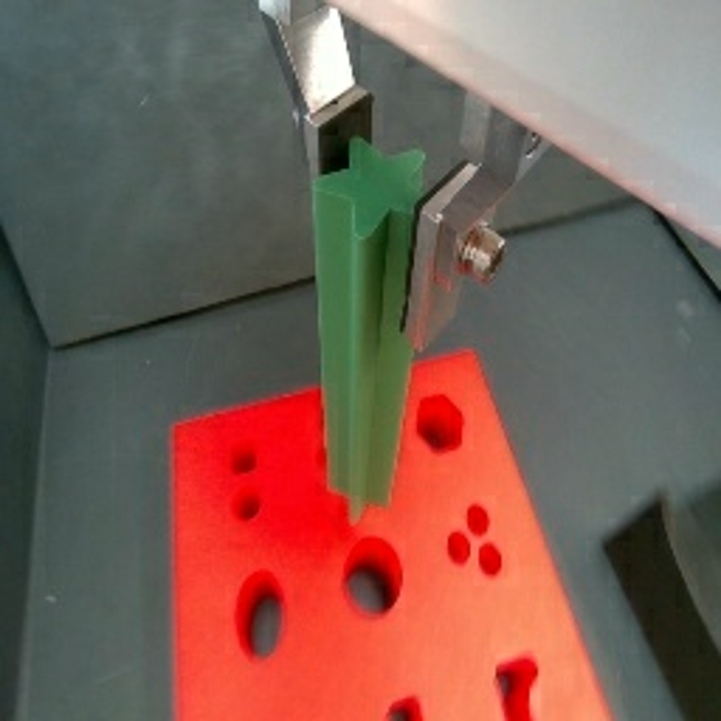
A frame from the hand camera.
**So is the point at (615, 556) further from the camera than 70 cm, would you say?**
No.

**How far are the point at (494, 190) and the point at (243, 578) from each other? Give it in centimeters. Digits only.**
22.5

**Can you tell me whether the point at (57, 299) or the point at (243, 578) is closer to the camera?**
point at (243, 578)

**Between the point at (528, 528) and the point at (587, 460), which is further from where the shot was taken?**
point at (587, 460)

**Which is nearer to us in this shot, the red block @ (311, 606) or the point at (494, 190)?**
point at (494, 190)

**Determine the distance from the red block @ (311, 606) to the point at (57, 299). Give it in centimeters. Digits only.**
30.0

